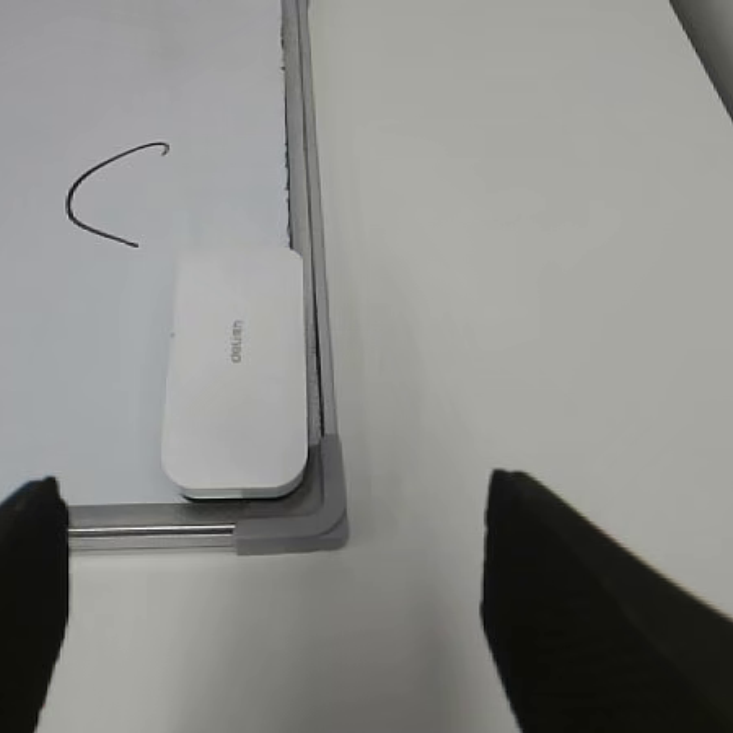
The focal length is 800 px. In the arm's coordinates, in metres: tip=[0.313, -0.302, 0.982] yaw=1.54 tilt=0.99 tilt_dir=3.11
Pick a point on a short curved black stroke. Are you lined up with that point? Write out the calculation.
Short curved black stroke: at (152, 145)
Spot straight below the gripper: (264, 731)
Error right in the image ~ -0.064 m
Error up in the image ~ 0.321 m
Image right, in the arm's axes = (cos(yaw), sin(yaw)) = (cos(1.54), sin(1.54)) = (0.031, 1.000)
Image up, in the arm's axes = (-sin(yaw), cos(yaw)) = (-1.000, 0.031)
Move = error right * image right + error up * image up = -0.064 * (0.031, 1.000) + 0.321 * (-1.000, 0.031) = (-0.323, -0.054) m
Target = tip + move = (0.313, -0.302) + (-0.323, -0.054) = (-0.010, -0.356) m
Distance to move = sqrt((-0.323)**2 + (-0.054)**2) = 0.327 m
Lined up (within 0.02 m)? 0.327 >= 0.02, so no
